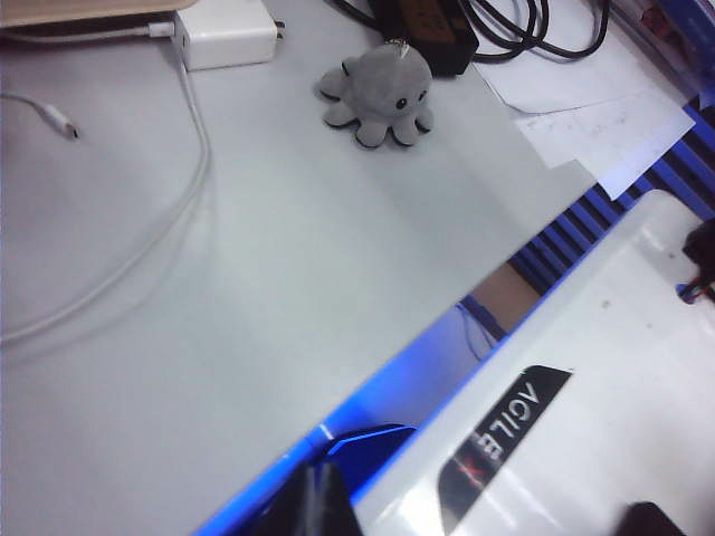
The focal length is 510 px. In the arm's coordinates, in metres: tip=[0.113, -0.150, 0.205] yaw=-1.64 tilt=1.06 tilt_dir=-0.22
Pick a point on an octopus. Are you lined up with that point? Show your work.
Octopus: pixel (378, 84)
Going straight down, the gripper lands at: (238, 532)
Error right in the image ≈ 0.053 m
Error up in the image ≈ 0.293 m
Image right, in the arm's axes = (cos(yaw), sin(yaw)) = (cos(-1.64), sin(-1.64)) = (-0.069, -0.998)
Image up, in the arm's axes = (-sin(yaw), cos(yaw)) = (0.998, -0.069)
Move = error right × image right + error up × image up = 0.053 × (-0.069, -0.998) + 0.293 × (0.998, -0.069) = (0.289, -0.073) m
New position = tip + move = (0.113, -0.150) + (0.289, -0.073) = (0.402, -0.223) m
Distance to move = √(0.289² + (-0.073)²) = 0.298 m
Lined up (within 0.02 m)? 0.298 ≥ 0.02, so no
